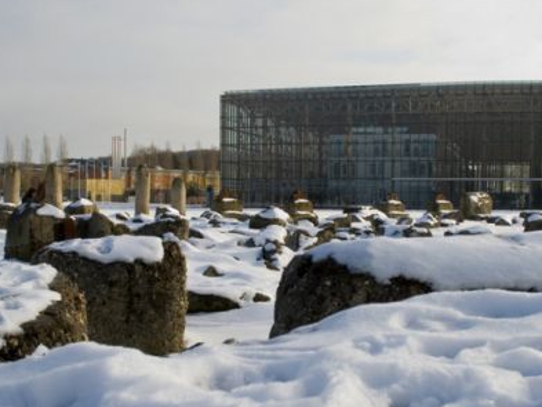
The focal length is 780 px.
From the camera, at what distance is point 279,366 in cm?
276

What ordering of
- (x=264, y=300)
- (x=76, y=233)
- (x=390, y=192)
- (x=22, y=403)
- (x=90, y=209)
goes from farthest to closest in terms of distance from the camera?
(x=390, y=192), (x=90, y=209), (x=76, y=233), (x=264, y=300), (x=22, y=403)

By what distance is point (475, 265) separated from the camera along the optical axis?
16.7 feet

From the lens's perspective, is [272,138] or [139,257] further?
[272,138]

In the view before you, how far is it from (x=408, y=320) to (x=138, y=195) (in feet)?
88.5

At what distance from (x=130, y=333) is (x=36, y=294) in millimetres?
2262

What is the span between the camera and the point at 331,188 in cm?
5721

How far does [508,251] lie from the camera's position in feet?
17.2

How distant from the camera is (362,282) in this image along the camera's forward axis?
513cm

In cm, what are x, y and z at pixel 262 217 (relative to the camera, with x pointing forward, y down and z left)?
(2064, 37, 22)

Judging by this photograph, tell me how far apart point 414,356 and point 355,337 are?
1.28 ft

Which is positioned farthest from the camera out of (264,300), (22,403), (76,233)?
(76,233)

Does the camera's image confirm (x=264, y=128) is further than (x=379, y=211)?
Yes

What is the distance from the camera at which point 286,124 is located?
5972 centimetres

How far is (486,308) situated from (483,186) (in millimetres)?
53059

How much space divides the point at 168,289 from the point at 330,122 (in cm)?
5199

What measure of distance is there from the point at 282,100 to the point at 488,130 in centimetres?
1525

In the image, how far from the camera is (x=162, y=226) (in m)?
14.8

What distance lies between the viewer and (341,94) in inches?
2261

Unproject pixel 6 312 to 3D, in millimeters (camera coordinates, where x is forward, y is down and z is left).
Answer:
(3822, 532, 1289)

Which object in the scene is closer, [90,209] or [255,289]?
[255,289]

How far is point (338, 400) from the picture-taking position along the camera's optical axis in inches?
92.2

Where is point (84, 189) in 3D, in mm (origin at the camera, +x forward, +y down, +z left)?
(65660, -1123, 15487)
